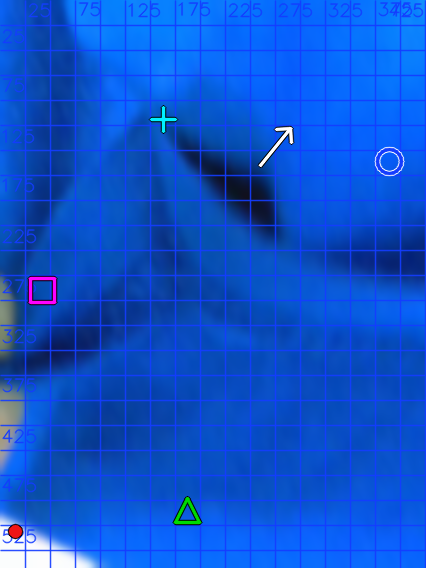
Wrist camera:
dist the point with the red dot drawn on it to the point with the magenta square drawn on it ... 5 centimetres
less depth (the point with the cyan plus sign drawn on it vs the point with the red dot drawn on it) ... the point with the cyan plus sign drawn on it
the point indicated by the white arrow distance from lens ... 9 centimetres
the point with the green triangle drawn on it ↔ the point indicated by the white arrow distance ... 6 centimetres
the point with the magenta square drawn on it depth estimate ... 10 centimetres
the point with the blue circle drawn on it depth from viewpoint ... 8 centimetres
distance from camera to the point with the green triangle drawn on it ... 10 centimetres
